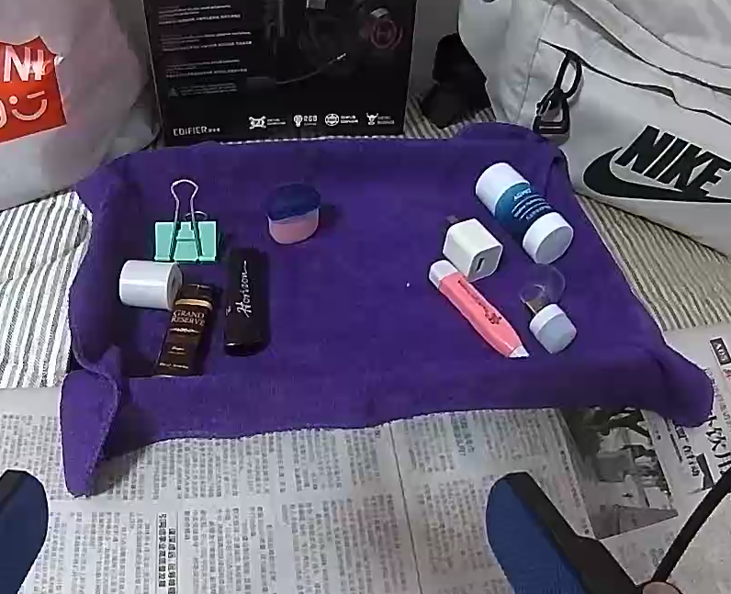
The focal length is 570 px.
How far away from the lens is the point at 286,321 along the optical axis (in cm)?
33.1

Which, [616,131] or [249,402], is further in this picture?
[616,131]

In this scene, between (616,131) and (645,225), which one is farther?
(645,225)

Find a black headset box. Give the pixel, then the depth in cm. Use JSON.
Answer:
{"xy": [281, 5], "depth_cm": 38.0}

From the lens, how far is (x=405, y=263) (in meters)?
0.373

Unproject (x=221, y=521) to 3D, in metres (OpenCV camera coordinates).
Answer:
(-0.067, 0.109, 0.250)

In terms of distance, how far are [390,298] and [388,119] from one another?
7.90 inches

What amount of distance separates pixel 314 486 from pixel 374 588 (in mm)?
60

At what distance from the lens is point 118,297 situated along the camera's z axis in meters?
0.314

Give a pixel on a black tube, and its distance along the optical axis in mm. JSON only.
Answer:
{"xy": [247, 300], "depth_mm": 325}

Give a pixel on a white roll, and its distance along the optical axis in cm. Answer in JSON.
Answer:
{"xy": [148, 285], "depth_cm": 31.0}

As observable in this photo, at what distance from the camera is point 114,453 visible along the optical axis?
0.262 metres

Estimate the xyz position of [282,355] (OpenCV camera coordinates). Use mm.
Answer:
(-47, 33, 314)

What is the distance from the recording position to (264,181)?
0.404 meters

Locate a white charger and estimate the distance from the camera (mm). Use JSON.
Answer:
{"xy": [471, 250], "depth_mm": 351}

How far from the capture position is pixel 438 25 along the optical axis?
1.668 ft

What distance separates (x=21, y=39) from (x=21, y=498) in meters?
0.306

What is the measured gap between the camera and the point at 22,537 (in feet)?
0.277

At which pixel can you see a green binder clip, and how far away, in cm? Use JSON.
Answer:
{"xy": [187, 236], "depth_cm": 35.3}

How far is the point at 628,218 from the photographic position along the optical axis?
0.446 metres

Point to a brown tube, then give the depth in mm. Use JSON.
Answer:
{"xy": [187, 330], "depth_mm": 307}

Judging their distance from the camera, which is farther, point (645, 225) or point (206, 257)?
point (645, 225)

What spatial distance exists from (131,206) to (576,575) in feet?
1.191
